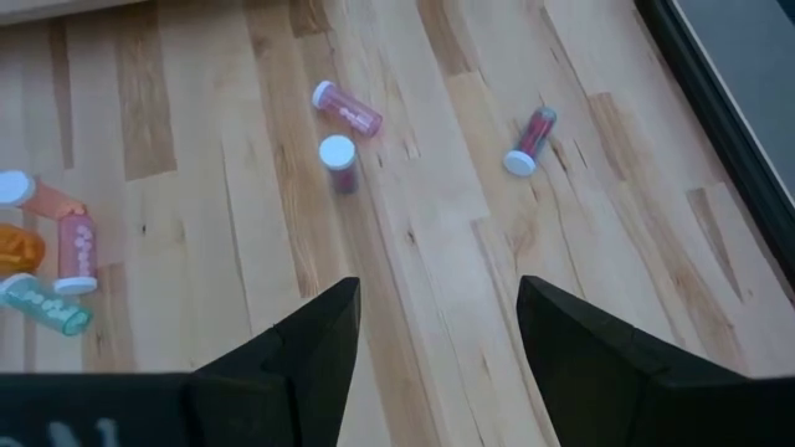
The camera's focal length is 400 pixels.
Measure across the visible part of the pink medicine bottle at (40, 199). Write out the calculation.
Real size ≈ 2.5 cm
Endpoints: (37, 214), (44, 184)
Apparent size = sqrt((44 - 37)^2 + (214 - 184)^2) = 31 px
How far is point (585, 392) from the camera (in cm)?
7.2
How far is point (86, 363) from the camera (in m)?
0.314
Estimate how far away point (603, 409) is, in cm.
6.7
